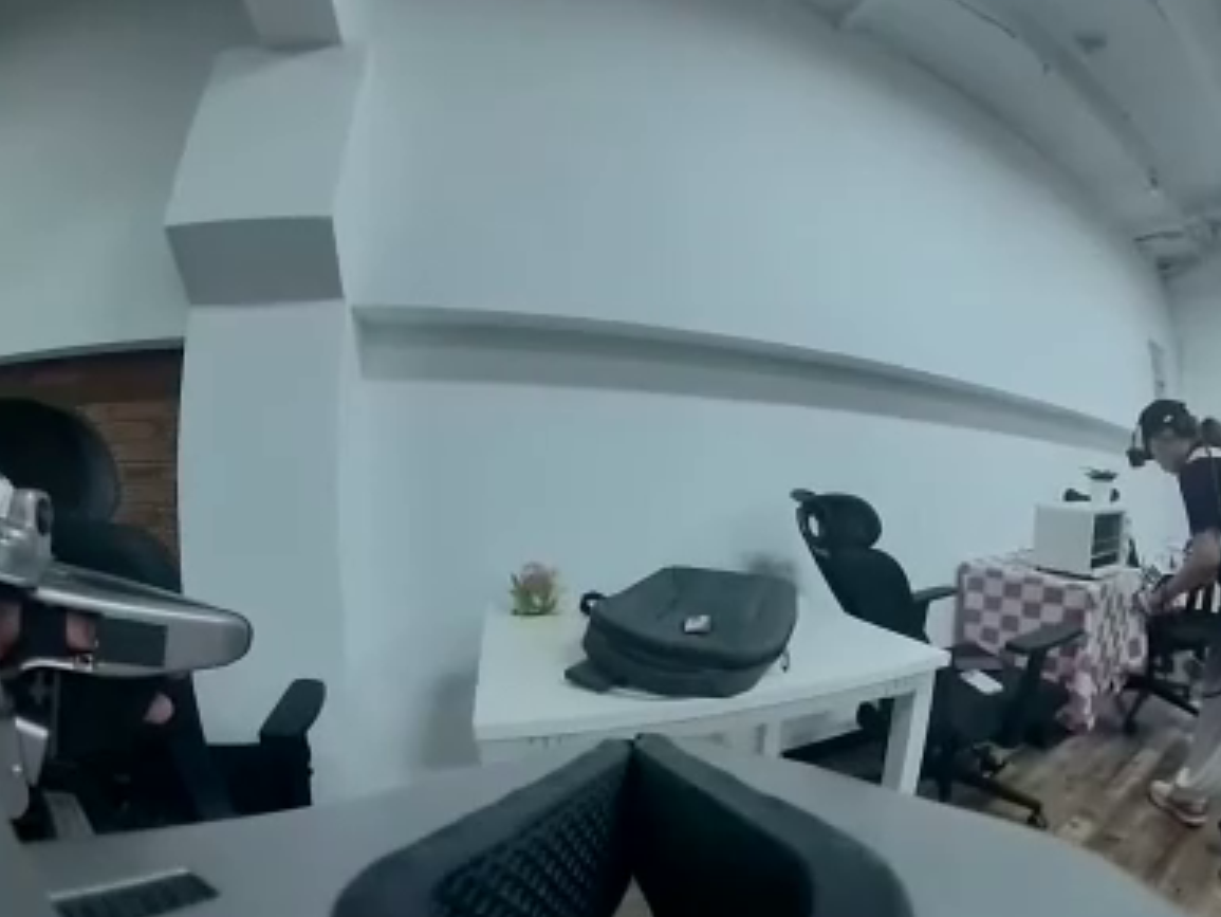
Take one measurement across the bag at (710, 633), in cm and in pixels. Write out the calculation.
Actual size ≈ 32.5 cm
Endpoints: (585, 633), (791, 633)
Size in the image = 791 - 585 = 206 px
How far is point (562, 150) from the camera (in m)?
1.127
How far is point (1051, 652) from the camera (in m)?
1.426
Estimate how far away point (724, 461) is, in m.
1.466
